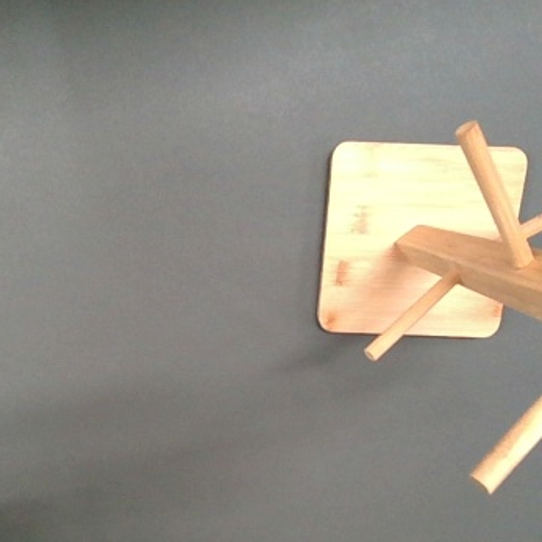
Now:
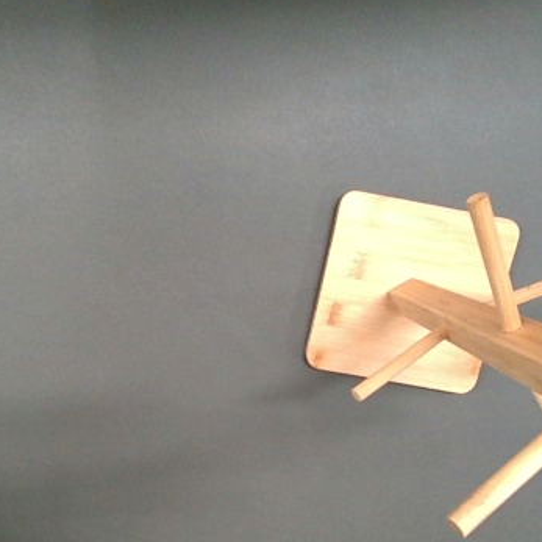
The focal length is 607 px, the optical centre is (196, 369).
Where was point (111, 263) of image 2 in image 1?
[107, 253]
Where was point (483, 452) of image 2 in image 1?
[516, 395]
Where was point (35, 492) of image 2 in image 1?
[65, 493]
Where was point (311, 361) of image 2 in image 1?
[324, 325]
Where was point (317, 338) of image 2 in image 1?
[328, 300]
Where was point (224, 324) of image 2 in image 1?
[229, 299]
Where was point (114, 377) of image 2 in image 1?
[126, 368]
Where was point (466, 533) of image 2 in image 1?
[491, 491]
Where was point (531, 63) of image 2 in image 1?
out of view
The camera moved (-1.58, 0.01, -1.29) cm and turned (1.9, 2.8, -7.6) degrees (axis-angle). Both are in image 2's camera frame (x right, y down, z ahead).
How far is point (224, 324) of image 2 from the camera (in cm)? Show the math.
Match in image 1: (229, 299)
Lens distortion: small
Corrected for the turn = (229, 299) rotated by (-1.9, -2.8, 7.6) degrees = (207, 322)
Disparity in x = 207 - 224 = -17 px
Pixels from centre = 207 - 196 = 11 px
Depth = (focal length * move right - pixels from centre * move ahead) / disparity = (607 * (-1.58) - 11 * (-1.29)) / (-17) = (-959.06 - (-14.19)) / (-17) = -944.87 / (-17) = 55.6 cm
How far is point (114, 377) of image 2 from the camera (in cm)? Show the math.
Match in image 1: (126, 368)
Lens distortion: small
Corrected for the turn = (126, 368) rotated by (-1.9, -2.8, 7.6) degrees = (95, 377)
Disparity in x = 95 - 114 = -19 px
Pixels from centre = 95 - 196 = -101 px
Depth = (focal length * move right - pixels from centre * move ahead) / disparity = (607 * (-1.58) - (-101) * (-1.29)) / (-19) = (-959.06 - 130.29) / (-19) = -1089.35 / (-19) = 57.3 cm
